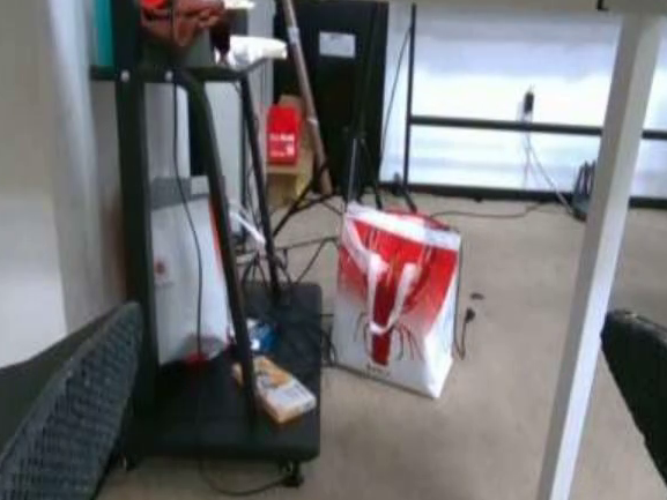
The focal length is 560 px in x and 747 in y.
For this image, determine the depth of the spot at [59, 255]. I'd say 2.8 feet.
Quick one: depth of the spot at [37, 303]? Maybe 2.9 feet.
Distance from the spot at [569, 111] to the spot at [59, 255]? Roughly 8.5 feet in a straight line.
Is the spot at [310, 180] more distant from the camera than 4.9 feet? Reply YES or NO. YES
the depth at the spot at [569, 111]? Roughly 9.3 feet from the viewpoint.
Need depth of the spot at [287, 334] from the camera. 4.4 feet, roughly.
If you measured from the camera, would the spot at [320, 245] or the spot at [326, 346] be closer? The spot at [326, 346], by the look of it.
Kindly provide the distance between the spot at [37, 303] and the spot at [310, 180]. About 5.7 feet, straight-line.
